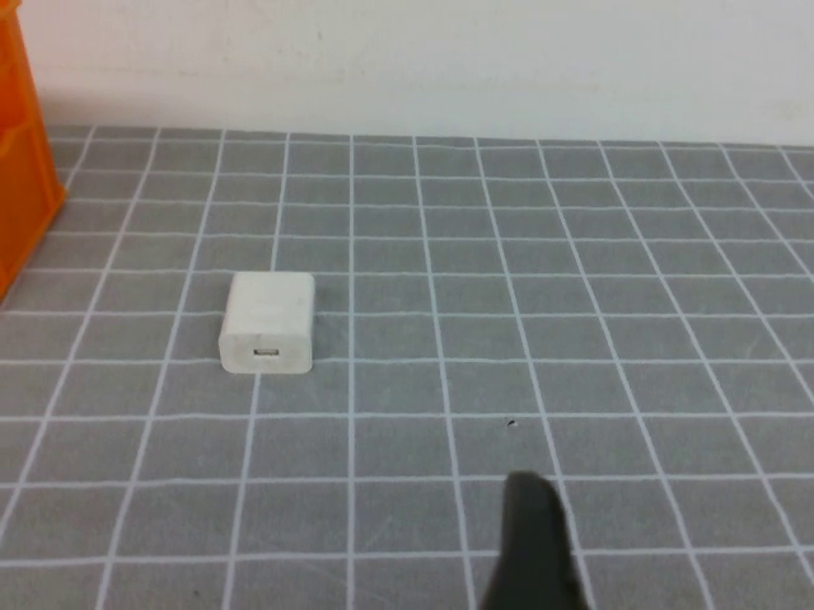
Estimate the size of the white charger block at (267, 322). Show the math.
True span ≈ 5.5 cm
Endpoints: (267, 272), (267, 372)
Span in the image = 372 - 272 = 100 px
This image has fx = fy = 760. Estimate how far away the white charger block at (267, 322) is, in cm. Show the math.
Depth = focal length * true span / span in the image = 760 * 5.5 / 100 = 41.8 cm
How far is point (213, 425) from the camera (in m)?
0.37
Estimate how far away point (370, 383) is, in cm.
39.7
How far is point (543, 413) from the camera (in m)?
0.39
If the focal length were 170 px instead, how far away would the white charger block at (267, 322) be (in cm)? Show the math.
Depth = focal length * true span / span in the image = 170 * 5.5 / 100 = 9.3 cm
